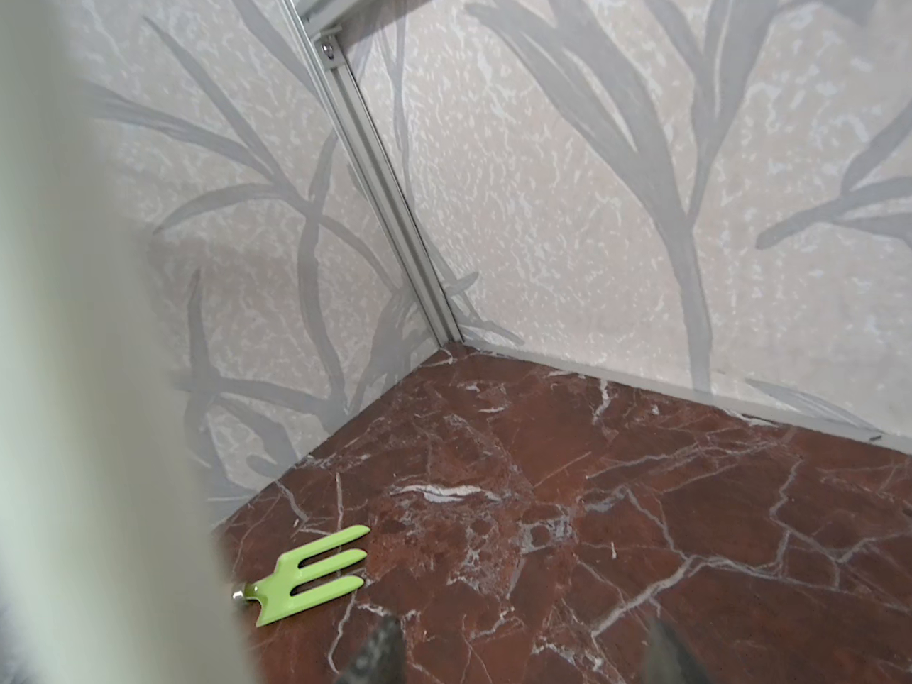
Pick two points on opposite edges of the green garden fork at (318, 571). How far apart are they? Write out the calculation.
True span ≈ 10.7 cm
Edges: (246, 600), (365, 553)
Span in pixels = sqrt((365 - 246)^2 + (600 - 553)^2) = 128 px
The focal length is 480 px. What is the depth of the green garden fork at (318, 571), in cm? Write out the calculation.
Depth = focal length * true span / span in pixels = 480 * 10.7 / 128 = 40.1 cm
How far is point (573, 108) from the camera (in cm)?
39.7
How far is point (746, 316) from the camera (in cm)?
39.3
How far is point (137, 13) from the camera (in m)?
0.448
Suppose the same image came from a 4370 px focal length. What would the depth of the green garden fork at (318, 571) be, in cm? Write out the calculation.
Depth = focal length * true span / span in pixels = 4370 * 10.7 / 128 = 365.3 cm
